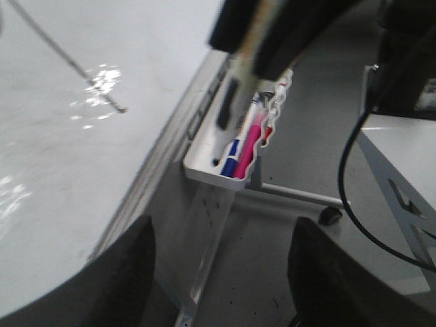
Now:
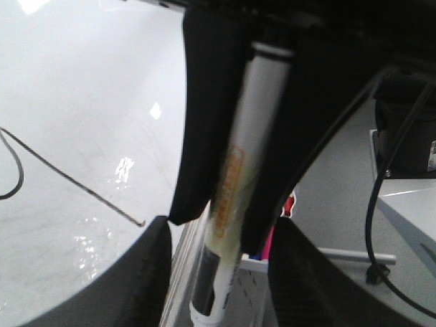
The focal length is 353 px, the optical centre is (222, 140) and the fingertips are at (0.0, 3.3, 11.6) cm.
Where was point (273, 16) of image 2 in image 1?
out of view
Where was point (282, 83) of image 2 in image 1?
out of view
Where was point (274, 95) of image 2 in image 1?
out of view
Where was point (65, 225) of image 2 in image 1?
[39, 92]
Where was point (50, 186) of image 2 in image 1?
[28, 47]
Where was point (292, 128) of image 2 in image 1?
out of view
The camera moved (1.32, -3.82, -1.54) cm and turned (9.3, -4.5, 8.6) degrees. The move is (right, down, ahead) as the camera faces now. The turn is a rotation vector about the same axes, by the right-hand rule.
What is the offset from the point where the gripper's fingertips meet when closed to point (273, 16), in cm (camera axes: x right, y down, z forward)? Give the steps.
In image 1: out of view, so can't triangulate
Depth by eye ≈ 9.7 cm
Right of the camera = (x - centre x) * depth / focal length = (273 - 222) * 9.7 / 353 = 1.4 cm
Down from the camera = (y - centre y) * depth / focal length = (16 - 140) * 9.7 / 353 = -3.4 cm
Offset = (right, down, depth) - fingertips = (1.4, -3.4, 9.7) - (0.0, 3.3, 11.6) = (1.4, -6.7, -1.9) cm
Would the fingertips close on that exact spot? no
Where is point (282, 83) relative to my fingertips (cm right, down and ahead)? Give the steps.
In image 1: out of view, so can't triangulate
Depth by eye ≈ 10.0 cm
Right of the camera = (x - centre x) * depth / focal length = (282 - 222) * 10.0 / 353 = 1.7 cm
Down from the camera = (y - centre y) * depth / focal length = (83 - 140) * 10.0 / 353 = -1.6 cm
Offset = (right, down, depth) - fingertips = (1.7, -1.6, 10.0) - (0.0, 3.3, 11.6) = (1.7, -4.9, -1.6) cm
Would the fingertips close on that exact spot? no
